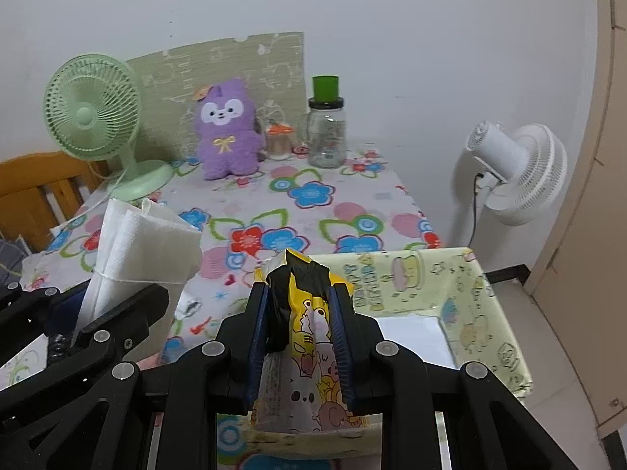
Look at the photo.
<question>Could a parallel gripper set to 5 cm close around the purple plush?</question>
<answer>No</answer>
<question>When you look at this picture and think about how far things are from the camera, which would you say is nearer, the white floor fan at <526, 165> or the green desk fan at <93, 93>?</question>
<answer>green desk fan</answer>
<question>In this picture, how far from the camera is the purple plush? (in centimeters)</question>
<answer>57.4</answer>
